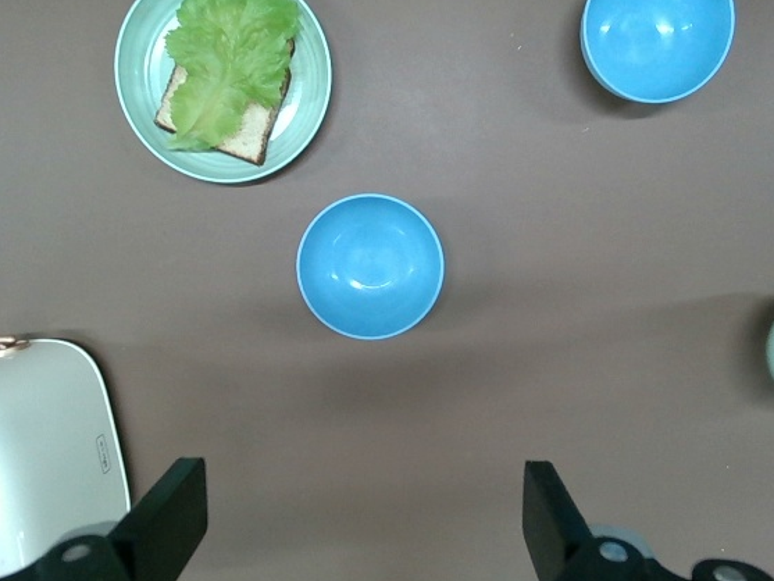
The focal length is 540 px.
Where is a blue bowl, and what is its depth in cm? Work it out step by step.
Position in the image: (657, 13)
Endpoints: (582, 22), (734, 22)
Size in pixels = 734 - 582 = 152 px
Real size ≈ 13.0 cm
Distance = focal length * real size / size in pixels = 540 * 13.0 / 152 = 46.2 cm
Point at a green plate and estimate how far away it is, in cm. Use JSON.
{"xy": [142, 64], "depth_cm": 50.1}
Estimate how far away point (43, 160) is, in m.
0.53
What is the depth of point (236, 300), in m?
0.55
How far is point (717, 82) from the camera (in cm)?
52.4
